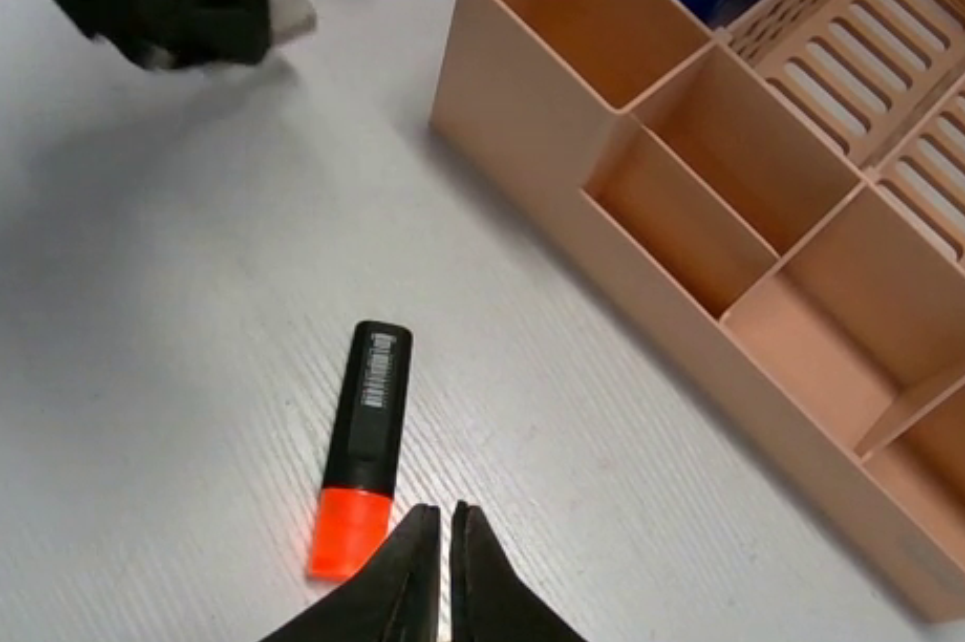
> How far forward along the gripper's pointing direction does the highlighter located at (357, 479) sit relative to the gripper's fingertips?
It's 10.0 cm.
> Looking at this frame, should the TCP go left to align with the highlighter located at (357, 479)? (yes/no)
yes
